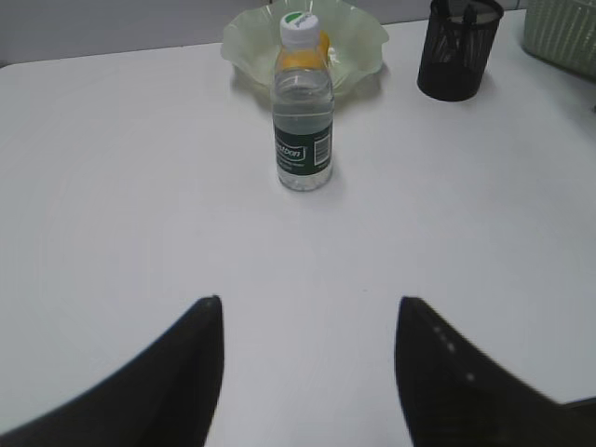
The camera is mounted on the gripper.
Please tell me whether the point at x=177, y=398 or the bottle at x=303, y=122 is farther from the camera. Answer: bottle at x=303, y=122
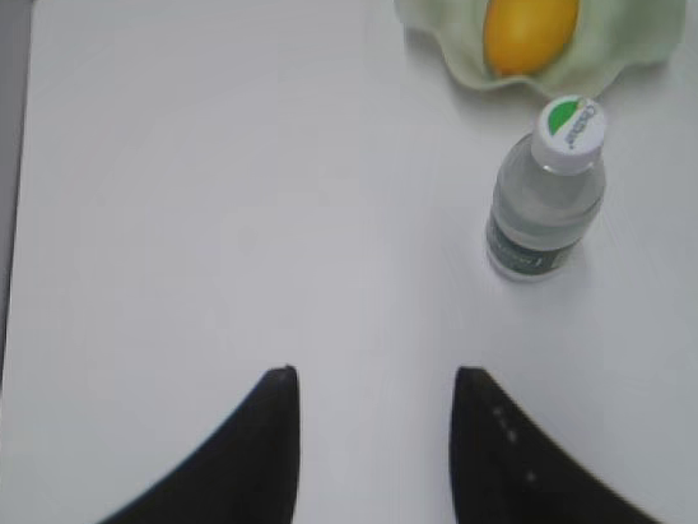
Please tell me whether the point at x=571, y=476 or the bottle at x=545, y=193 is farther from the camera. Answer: bottle at x=545, y=193
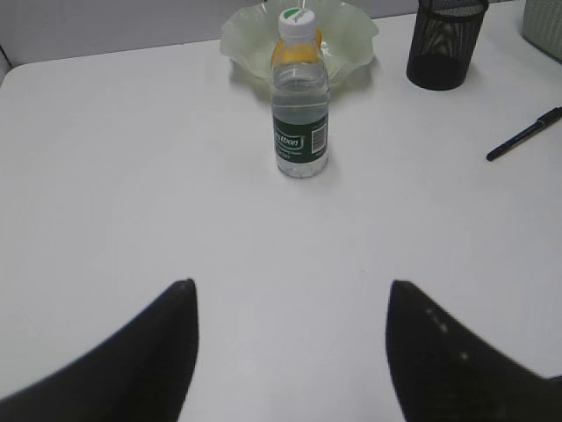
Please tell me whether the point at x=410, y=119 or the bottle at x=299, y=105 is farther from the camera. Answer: point at x=410, y=119
